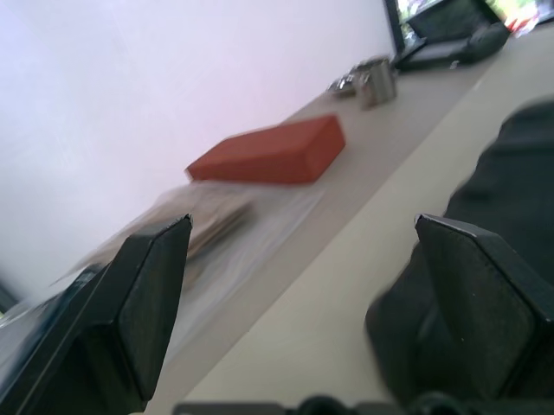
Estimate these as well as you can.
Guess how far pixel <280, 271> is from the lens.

29.0 centimetres

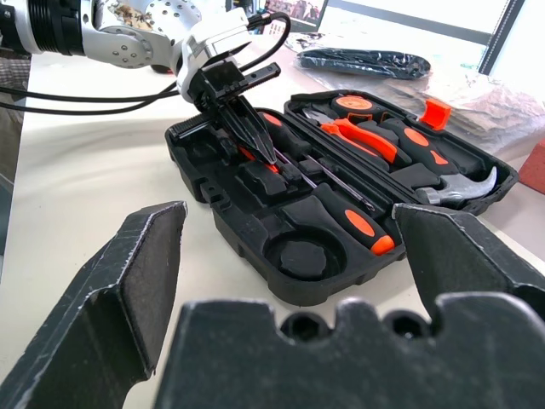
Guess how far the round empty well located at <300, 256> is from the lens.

23.1 centimetres

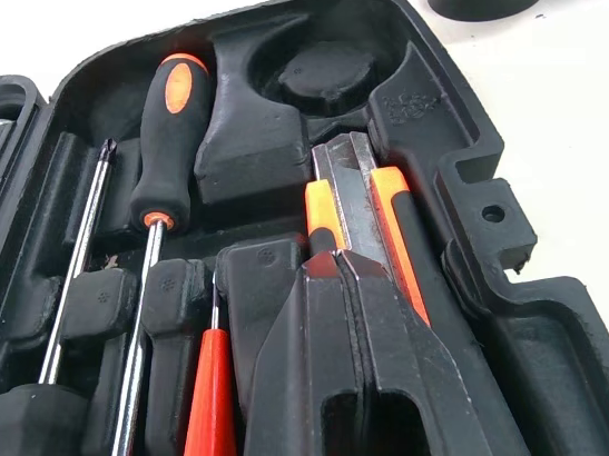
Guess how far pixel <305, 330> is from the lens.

6.7 centimetres

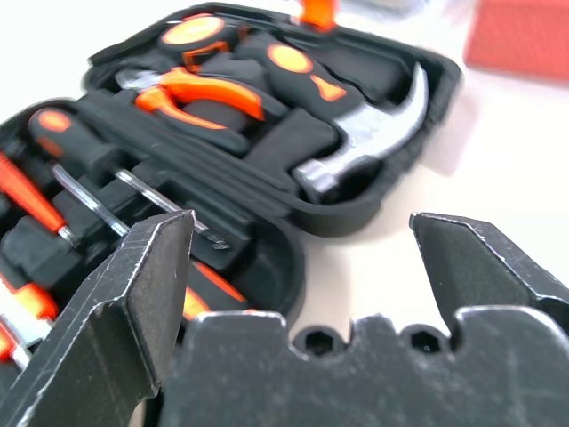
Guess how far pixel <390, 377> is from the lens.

4.2 centimetres

